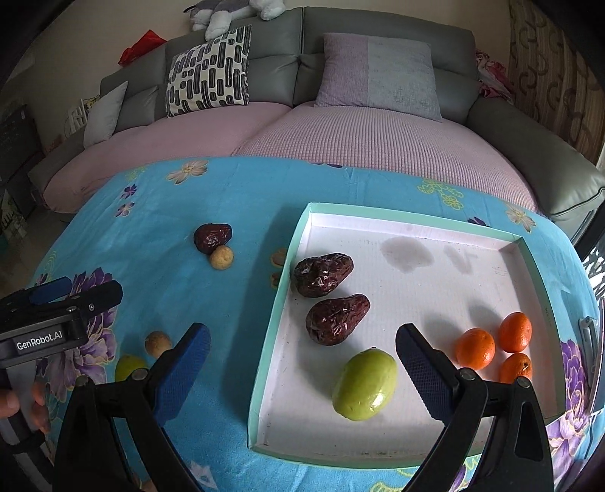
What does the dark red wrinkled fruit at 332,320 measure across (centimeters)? ~3.1 cm
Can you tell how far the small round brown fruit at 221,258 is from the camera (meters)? ~0.219 m
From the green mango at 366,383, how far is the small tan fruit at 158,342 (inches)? ~6.4 in
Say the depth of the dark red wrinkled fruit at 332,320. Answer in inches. ~6.0 in
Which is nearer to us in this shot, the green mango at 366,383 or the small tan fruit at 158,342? the green mango
